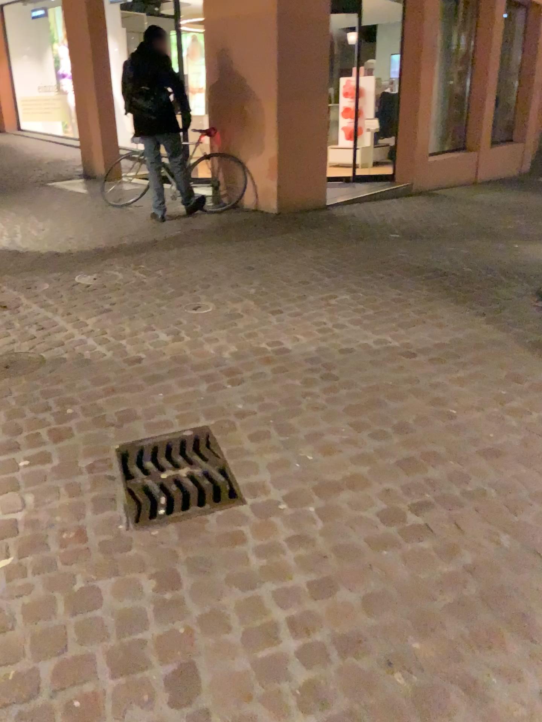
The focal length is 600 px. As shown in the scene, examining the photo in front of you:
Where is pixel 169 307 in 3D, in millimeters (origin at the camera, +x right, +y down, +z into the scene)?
(-620, -282, 3701)

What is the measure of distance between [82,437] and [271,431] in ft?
2.48

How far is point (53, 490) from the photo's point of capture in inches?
81.8

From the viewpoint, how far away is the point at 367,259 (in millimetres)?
4633

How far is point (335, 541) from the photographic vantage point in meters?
1.84

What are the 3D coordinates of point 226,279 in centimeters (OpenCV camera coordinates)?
(-31, -52, 422)

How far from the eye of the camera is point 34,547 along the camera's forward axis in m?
1.82

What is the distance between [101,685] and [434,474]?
128cm

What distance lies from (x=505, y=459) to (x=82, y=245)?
3.89 metres

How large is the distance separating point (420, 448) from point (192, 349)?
1349 millimetres

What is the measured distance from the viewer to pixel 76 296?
3.87 meters

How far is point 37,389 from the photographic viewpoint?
8.94ft

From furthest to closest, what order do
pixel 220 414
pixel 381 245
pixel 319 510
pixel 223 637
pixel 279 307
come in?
pixel 381 245
pixel 279 307
pixel 220 414
pixel 319 510
pixel 223 637

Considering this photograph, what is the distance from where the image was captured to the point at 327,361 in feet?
9.86

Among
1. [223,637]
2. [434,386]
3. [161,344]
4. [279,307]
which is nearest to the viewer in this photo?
[223,637]

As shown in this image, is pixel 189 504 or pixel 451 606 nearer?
pixel 451 606

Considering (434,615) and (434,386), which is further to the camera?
(434,386)

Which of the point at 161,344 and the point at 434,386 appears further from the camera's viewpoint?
the point at 161,344

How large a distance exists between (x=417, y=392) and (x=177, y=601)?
149 centimetres

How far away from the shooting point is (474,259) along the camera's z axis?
4.61m

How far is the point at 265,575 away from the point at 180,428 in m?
0.89

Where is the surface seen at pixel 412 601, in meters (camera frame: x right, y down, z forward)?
(0.39, 0.67, 1.63)

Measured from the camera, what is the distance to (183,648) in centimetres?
150
